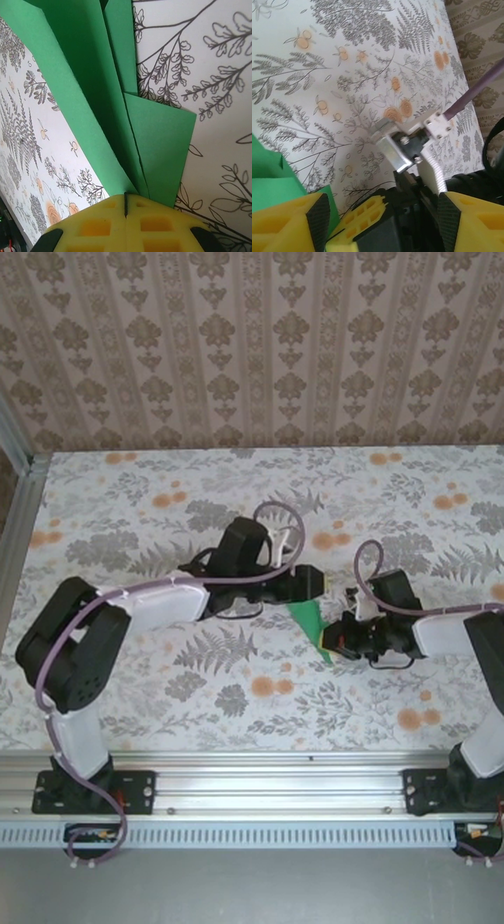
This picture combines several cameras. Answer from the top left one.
- How far left/right must the TCP travel to sit in line with the green paper at pixel <96, 94> (mm)? Use signs: + is right.
= -12
- So how far away from us is the green paper at pixel <96, 94> in this picture (mm)?
= 85
- wrist view, how much up or down to line the jaws with the green paper at pixel <96, 94> (mm)? Positive means down.
= -47
